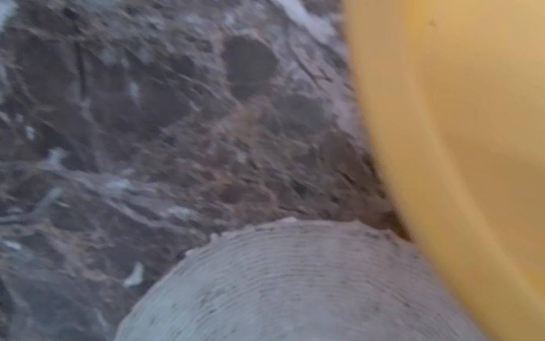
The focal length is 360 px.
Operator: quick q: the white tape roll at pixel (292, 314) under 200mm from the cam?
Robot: Yes
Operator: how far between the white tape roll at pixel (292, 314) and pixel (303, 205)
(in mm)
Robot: 25mm or so.
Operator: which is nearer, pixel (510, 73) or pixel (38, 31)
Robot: Pixel (510, 73), by the look of it.
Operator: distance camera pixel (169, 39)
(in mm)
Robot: 106mm from the camera.
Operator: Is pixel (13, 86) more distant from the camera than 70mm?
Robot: Yes
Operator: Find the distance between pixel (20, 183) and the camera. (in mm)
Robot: I'd estimate 109mm.
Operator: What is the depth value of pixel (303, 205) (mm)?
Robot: Depth: 93mm.
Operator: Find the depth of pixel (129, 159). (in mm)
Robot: That's 104mm.
